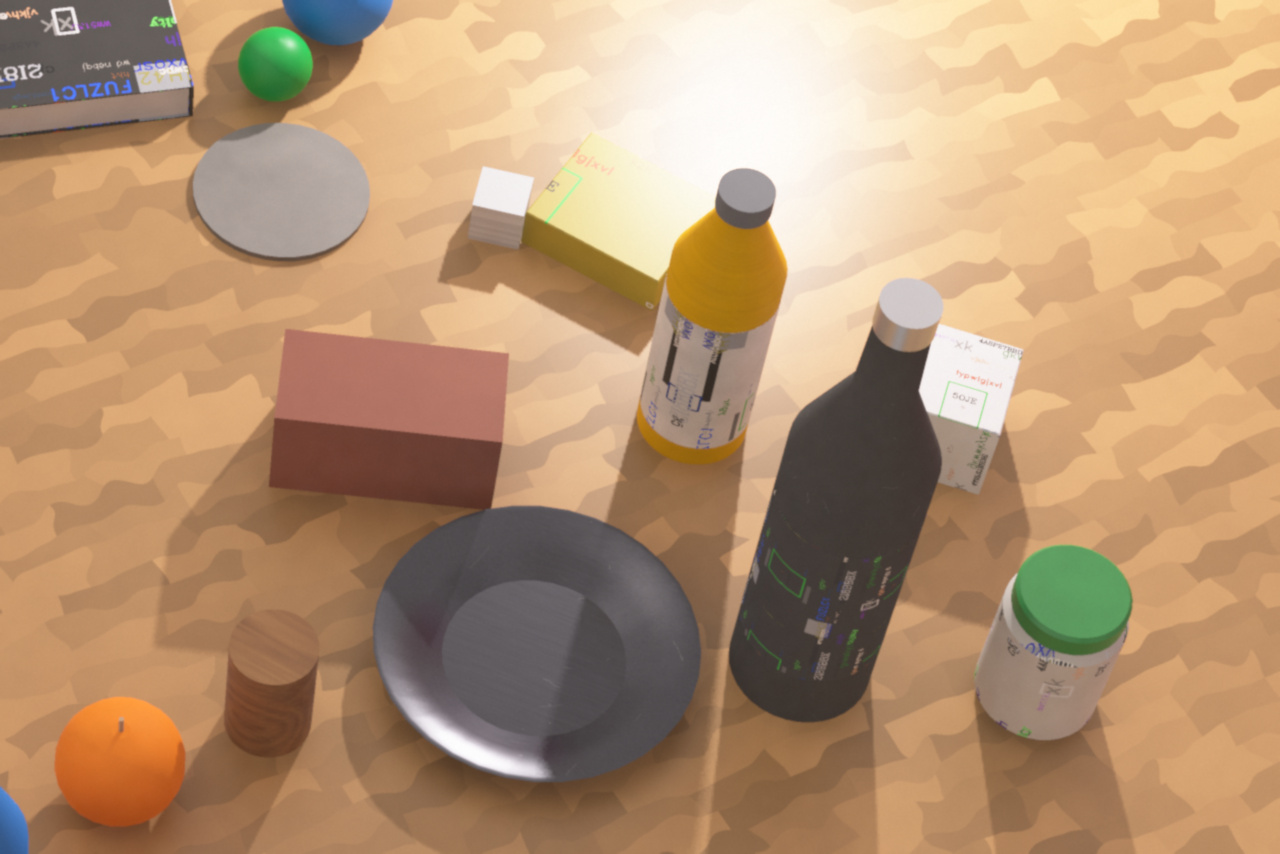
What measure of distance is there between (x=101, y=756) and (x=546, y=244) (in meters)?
0.442

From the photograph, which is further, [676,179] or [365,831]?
[676,179]

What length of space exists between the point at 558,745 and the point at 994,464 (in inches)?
12.52

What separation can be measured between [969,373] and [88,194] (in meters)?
0.504

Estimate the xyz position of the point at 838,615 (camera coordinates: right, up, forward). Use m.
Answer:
(0.099, -0.094, 1.717)

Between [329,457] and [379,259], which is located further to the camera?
[379,259]

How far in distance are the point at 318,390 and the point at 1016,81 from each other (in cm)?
52.6

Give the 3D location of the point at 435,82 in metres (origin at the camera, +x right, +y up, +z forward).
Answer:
(-0.120, 0.202, 2.031)

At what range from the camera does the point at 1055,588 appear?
1751 mm

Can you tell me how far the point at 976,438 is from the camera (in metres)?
1.865

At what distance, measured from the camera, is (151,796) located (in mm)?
1673

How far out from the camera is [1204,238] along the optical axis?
2038mm

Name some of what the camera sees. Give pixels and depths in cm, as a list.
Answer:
- jar (1054, 642): 173.8 cm
- bottle (842, 523): 165.7 cm

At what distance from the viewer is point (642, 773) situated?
5.791 feet

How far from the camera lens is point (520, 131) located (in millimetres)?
2017

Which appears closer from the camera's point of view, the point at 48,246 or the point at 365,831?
the point at 365,831

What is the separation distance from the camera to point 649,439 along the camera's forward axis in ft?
6.198

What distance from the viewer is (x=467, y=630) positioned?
179.8 cm
